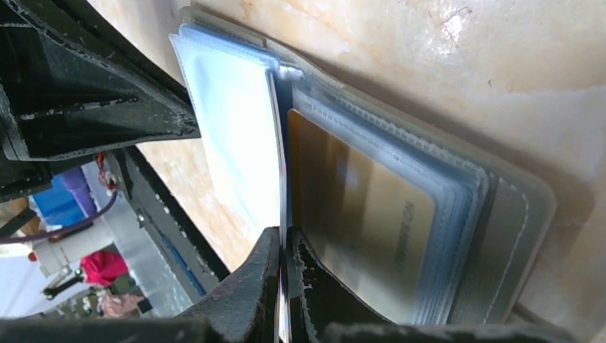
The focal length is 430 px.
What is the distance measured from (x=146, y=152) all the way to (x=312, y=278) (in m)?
0.31

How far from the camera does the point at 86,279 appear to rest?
9.280 feet

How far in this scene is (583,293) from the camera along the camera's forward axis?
0.294ft

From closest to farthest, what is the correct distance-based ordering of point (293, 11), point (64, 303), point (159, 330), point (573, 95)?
point (159, 330), point (573, 95), point (293, 11), point (64, 303)

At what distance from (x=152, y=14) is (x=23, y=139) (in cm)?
9.1

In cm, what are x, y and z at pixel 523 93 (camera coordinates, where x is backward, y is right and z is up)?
(-8.3, 4.2, 1.5)

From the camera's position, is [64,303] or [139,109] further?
[64,303]

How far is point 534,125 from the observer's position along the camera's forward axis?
0.08 metres

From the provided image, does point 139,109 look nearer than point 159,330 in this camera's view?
No

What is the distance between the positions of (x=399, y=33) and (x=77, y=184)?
984mm

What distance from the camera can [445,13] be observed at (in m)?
0.09

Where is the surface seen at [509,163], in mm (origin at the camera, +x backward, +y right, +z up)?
(-91, 44, 2)

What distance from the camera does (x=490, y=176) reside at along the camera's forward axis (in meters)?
0.09

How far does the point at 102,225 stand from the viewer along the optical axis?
3.312 feet

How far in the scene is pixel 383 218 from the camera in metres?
0.12

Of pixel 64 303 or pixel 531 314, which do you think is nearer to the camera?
pixel 531 314

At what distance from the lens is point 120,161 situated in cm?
46.0

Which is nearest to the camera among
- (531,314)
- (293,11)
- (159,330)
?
(159,330)

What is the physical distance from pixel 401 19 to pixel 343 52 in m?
0.02

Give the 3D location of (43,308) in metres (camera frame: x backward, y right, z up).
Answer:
(-3.408, -2.107, -1.110)

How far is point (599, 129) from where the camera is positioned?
75 millimetres

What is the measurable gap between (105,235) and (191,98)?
943mm

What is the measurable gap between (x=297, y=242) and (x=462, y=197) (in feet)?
0.16
